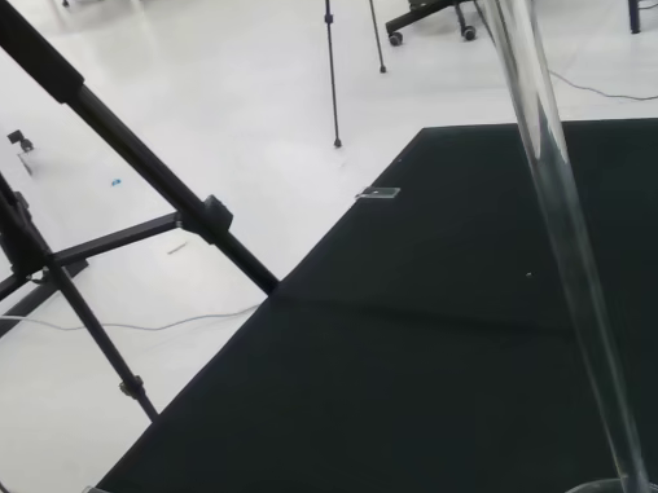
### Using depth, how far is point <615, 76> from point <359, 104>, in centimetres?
Approximately 90.1cm

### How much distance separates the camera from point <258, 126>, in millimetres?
Approximately 3116mm

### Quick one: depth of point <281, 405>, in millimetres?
Approximately 592mm

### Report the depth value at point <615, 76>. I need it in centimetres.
Approximately 265.0cm

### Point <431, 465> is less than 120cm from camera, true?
Yep

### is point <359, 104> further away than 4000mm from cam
Nope

